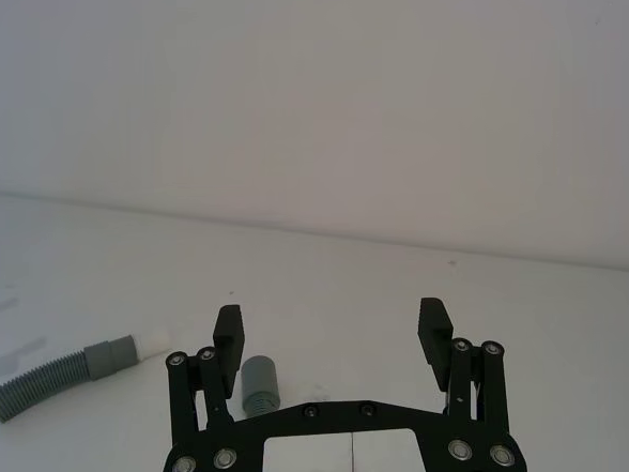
<question>What distance is there between the surface at column 61, row 229 and the surface at column 511, row 34 (centimetres)? Digits only.</question>
<answer>62.0</answer>
<question>Estimate how far from the lens the surface at column 33, row 91 is. (in centimetres) Digits only.</question>
<answer>58.9</answer>
<question>What distance separates the surface at column 453, row 108 from the surface at column 42, row 447 (centimetres)? Digits only.</question>
<answer>51.9</answer>
<question>Tell me the distance from the viewpoint to the surface at column 453, row 108. (in centimetres) Digits only.</question>
<answer>51.2</answer>
<question>How far away from the viewer does the surface at column 144, row 358 sit (centimetres)? Digits only.</question>
<answer>37.1</answer>
<question>distance camera the surface at column 511, row 34
(in centimetres) Digits only.</question>
<answer>46.4</answer>
<question>Depth of the surface at column 61, row 229 from the viewer (centimetres)? Digits only.</question>
<answer>57.5</answer>
